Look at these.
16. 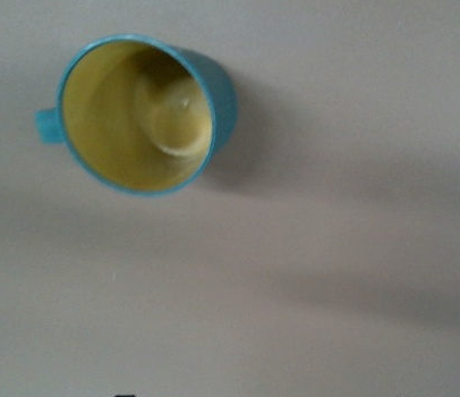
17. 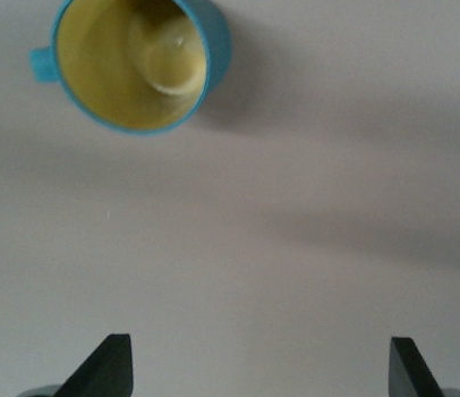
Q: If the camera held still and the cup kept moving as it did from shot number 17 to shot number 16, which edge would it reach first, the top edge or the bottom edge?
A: the bottom edge
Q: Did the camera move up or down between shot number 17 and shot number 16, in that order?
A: up
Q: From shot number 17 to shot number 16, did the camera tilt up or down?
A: up
